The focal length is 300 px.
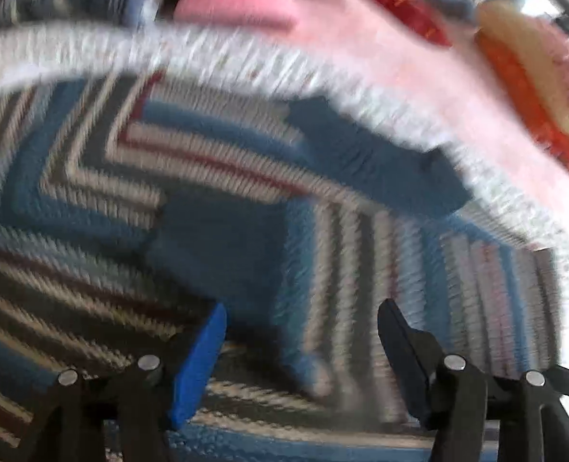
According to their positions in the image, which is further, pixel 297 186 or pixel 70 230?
pixel 297 186

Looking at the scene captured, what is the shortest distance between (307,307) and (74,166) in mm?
174

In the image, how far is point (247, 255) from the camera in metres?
0.17

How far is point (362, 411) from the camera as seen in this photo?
14.2 centimetres

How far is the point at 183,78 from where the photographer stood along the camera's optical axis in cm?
21.8

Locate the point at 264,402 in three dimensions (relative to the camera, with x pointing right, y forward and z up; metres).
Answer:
(-0.012, 0.134, -0.088)

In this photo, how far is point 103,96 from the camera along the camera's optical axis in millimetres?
185

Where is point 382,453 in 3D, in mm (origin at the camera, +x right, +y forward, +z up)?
(55, 131, -131)

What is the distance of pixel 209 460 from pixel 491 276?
248mm

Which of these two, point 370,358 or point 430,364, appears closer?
point 430,364

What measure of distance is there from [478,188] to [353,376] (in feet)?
0.86

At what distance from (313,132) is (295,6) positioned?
20.0cm

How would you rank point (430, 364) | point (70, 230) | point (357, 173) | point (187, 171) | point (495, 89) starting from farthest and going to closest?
point (495, 89) → point (357, 173) → point (187, 171) → point (70, 230) → point (430, 364)

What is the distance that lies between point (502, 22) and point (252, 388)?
3.275ft

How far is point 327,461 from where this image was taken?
0.12 m

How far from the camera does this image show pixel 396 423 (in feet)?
0.47

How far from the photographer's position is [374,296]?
17.3 centimetres

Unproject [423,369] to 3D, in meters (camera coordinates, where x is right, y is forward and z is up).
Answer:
(0.037, 0.068, -0.038)

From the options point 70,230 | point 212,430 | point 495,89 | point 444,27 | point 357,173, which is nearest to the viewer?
point 212,430

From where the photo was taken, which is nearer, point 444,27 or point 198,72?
point 198,72

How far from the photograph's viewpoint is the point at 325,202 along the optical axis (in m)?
0.20

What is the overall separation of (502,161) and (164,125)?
0.44m

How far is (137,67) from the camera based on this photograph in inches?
8.58
